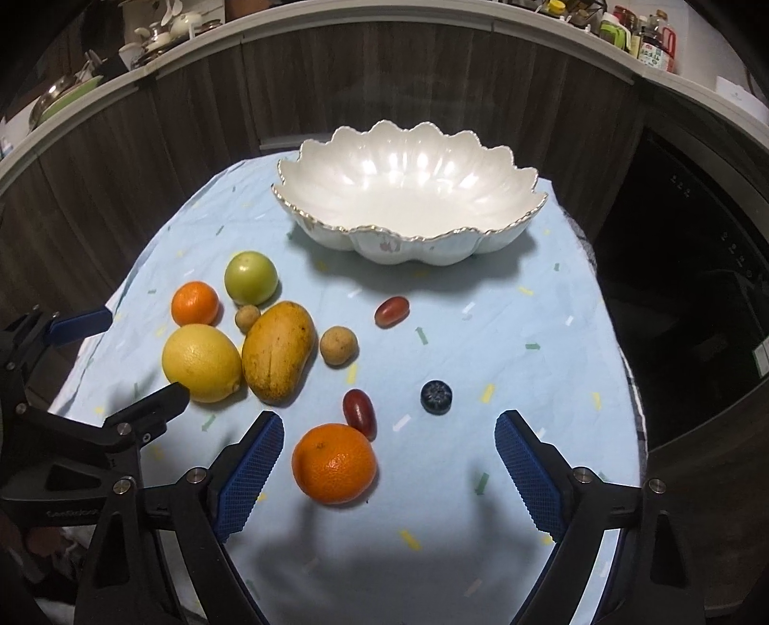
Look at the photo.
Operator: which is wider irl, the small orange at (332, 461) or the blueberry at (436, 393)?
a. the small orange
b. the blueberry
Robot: a
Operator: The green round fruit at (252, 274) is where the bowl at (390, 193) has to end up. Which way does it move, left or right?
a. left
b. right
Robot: a
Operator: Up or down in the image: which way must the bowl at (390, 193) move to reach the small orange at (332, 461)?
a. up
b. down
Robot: b
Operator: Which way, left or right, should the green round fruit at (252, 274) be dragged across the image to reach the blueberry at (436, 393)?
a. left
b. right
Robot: b
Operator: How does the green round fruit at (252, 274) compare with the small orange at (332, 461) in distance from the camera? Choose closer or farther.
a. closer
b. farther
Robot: b
